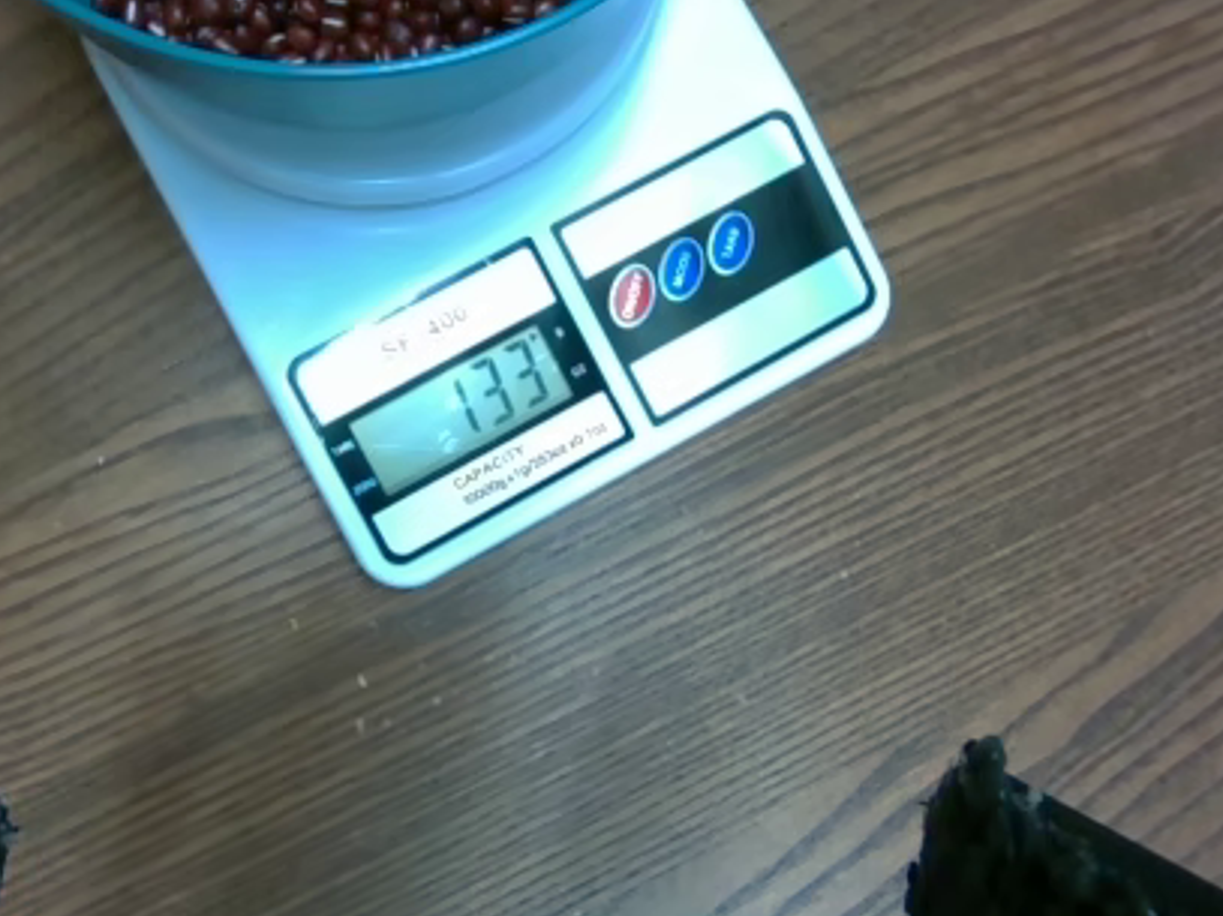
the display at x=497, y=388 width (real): 0.020 m
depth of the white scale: 0.237 m
